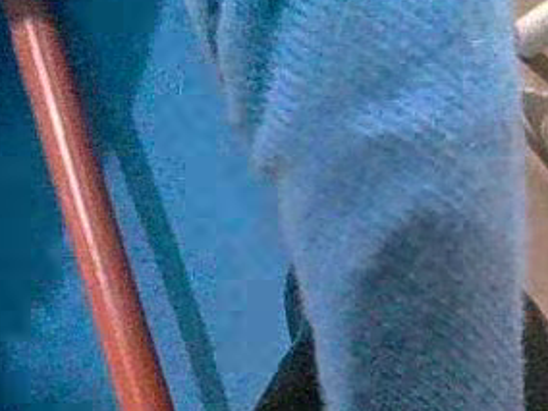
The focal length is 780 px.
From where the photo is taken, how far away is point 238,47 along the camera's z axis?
6.4 centimetres

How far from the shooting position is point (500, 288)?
0.057 metres

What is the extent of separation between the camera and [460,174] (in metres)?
0.057

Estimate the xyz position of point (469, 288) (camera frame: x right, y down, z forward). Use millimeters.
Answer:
(14, 6, 56)

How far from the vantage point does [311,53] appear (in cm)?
6.1

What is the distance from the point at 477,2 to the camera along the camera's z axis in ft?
0.190

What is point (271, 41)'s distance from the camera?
62 mm

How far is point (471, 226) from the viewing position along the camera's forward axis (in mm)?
57

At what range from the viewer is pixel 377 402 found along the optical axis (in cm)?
5.8

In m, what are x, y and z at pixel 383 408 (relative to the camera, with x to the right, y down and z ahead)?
(0.008, 0.015, 0.058)

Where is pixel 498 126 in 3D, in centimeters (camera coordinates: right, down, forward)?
(1.7, -0.6, 5.8)

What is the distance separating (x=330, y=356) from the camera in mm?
60
